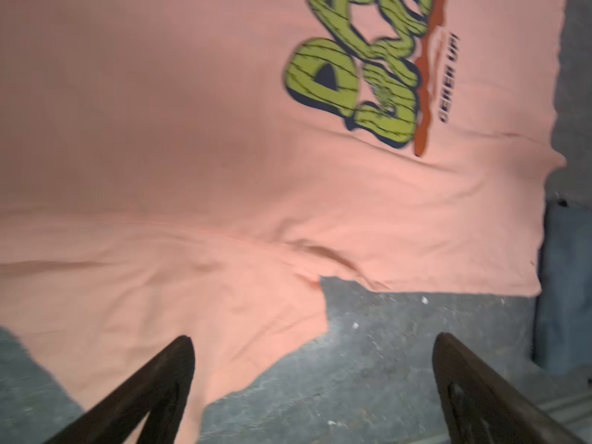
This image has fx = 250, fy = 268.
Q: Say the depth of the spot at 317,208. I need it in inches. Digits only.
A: 9.3
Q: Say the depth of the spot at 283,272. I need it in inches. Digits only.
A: 8.9
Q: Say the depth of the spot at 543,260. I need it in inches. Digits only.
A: 14.3
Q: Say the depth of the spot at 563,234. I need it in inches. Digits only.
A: 14.2
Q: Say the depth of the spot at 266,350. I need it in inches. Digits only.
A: 8.9
